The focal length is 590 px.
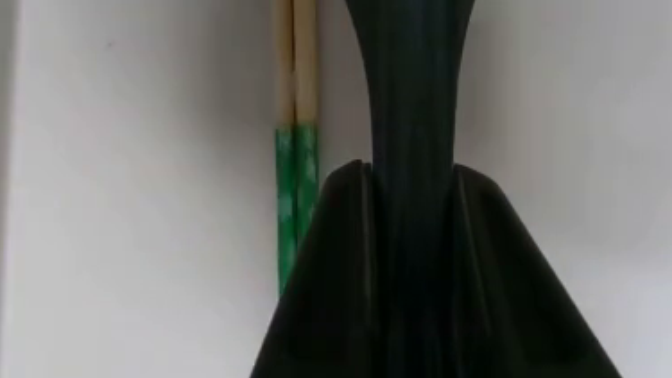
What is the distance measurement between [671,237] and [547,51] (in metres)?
0.087

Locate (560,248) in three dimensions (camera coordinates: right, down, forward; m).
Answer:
(0.087, 0.023, 0.223)

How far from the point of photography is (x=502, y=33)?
8.51 inches

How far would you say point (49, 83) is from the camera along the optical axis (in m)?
0.219

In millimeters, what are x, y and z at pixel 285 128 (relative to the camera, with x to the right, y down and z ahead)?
(-18, -22, 219)

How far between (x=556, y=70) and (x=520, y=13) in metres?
0.025

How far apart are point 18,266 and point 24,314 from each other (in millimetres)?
19

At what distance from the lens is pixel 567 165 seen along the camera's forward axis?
0.220 meters

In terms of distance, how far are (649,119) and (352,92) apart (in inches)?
4.44

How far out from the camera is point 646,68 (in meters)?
0.213

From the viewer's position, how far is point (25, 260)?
0.229 meters

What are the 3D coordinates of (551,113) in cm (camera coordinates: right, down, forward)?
(8.1, -2.8, 21.8)

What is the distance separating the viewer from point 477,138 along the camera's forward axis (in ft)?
0.725

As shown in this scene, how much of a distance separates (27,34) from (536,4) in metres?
0.185

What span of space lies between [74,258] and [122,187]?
0.034 metres

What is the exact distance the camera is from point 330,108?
0.718 ft

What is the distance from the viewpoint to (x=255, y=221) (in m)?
0.226

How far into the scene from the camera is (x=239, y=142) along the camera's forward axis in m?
0.223
